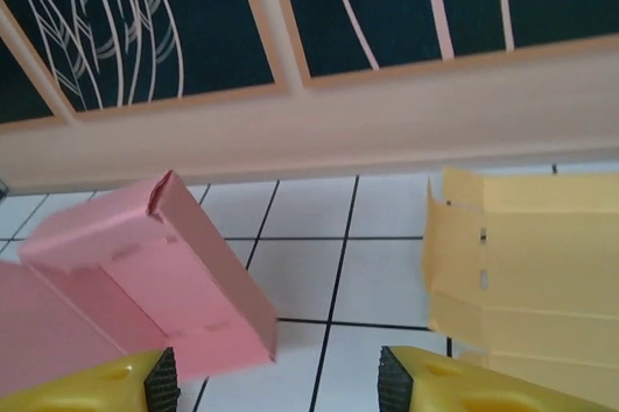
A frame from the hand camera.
Estimate how much forward motion is left before the fingertips draw even with the flat yellow cardboard sheet located at (547, 268). Report lengths in mm. Roughly is fine. Leave out the unit.
245
Left/right offset of the flat yellow cardboard sheet located at (547, 268) with respect to the end effector in mm? Roughly is fine. Leave out the unit. Use signs: + is right.
228
